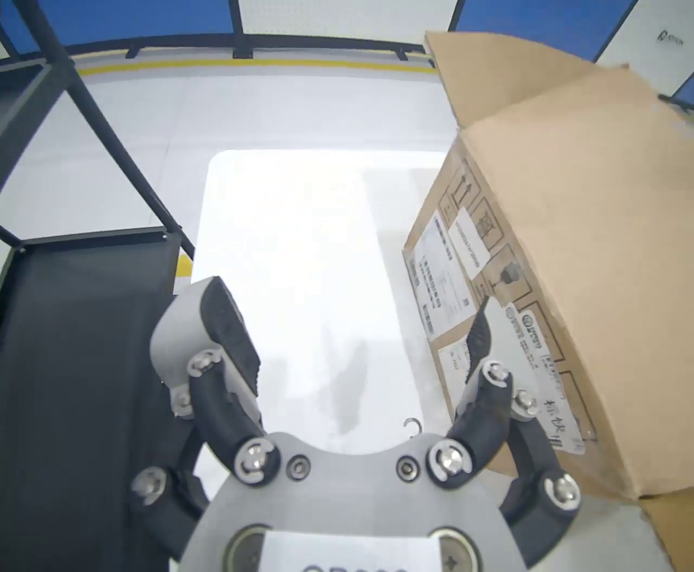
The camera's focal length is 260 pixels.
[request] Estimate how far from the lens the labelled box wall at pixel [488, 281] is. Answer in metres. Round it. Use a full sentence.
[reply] From the lens, the labelled box wall at pixel [488, 281] is about 0.19 m away.
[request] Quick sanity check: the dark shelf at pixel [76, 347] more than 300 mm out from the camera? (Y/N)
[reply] Y.
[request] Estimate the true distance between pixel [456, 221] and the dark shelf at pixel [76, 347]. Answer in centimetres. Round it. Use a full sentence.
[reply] Going straight from pixel [456, 221] to the dark shelf at pixel [76, 347] covers 67 cm.
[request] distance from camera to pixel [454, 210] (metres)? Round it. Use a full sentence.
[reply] Measured from the camera, pixel [454, 210] is 0.22 m away.
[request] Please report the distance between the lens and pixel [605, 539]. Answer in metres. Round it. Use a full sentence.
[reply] Along the camera's viewing axis, pixel [605, 539] is 0.21 m out.
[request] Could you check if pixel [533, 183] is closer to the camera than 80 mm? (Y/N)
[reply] N.
